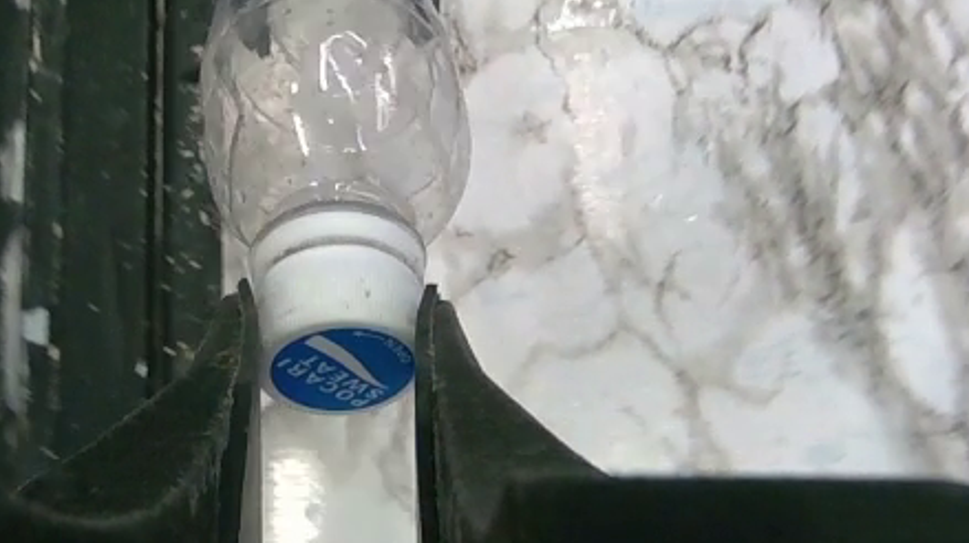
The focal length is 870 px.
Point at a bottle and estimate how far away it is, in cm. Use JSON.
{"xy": [332, 93], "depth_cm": 16.0}
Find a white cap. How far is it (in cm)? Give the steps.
Position in the image: (338, 270)
Endpoints: (337, 206), (337, 411)
Apparent size = 411 - 206 = 205 px
Actual size ≈ 3.5 cm
Distance from the camera = focal length · actual size / apparent size = 870 · 3.5 / 205 = 14.9 cm
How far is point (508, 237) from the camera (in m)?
0.377
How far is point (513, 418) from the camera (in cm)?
9.4
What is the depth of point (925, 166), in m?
0.361
